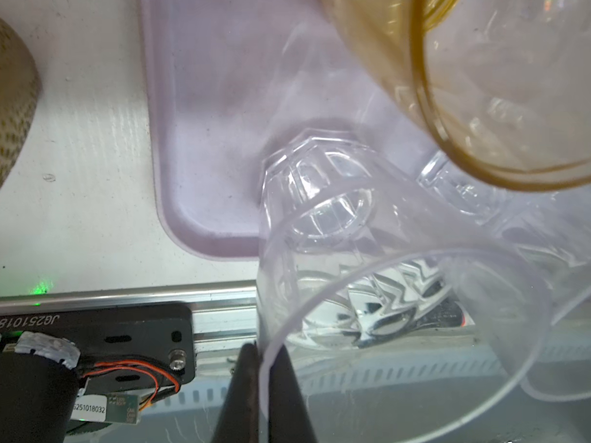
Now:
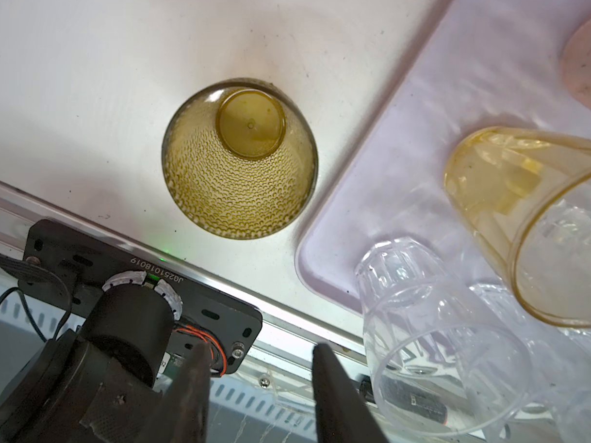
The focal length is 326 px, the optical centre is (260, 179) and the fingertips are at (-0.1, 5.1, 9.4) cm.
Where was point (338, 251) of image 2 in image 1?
[230, 189]
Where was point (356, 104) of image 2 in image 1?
out of view
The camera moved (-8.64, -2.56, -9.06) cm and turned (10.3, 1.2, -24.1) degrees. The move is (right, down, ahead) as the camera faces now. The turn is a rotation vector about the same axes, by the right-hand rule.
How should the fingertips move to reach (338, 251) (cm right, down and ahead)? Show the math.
Match in image 1: (230, 189)
Lens distortion: small
With the camera's turn undone = (230, 189) rotated by (-10.3, -1.2, 24.1) degrees = (209, 232)
Shift in x = 209 − 338 = -129 px
Pixels from centre = 209 − 260 = -51 px
Depth = (focal length × move right − pixels from centre × move ahead) ÷ shift = (326 × (-8.64) − (-51) × (-9.06)) ÷ (-129) = (-2816.64 − 462.06) ÷ (-129) = -3278.7 ÷ (-129) = 25.4 cm
Right of the camera ≈ 6.1 cm
Down from the camera ≈ 5.2 cm
From the fingertips = (right, down, depth) − fingertips = (6.1, 5.2, 25.4) − (-0.1, 5.1, 9.4) = (6.2, 0.1, 16.0) cm
Between the fingers? no
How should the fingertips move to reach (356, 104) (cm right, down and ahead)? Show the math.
Match in image 1: out of view, so can't triangulate
Estimated depth ≈ 21.4 cm
Right of the camera ≈ 6.3 cm
Down from the camera ≈ -4.6 cm
From the fingertips = (right, down, depth) − fingertips = (6.3, -4.6, 21.4) − (-0.1, 5.1, 9.4) = (6.4, -9.7, 12.0) cm
Between the fingers? no
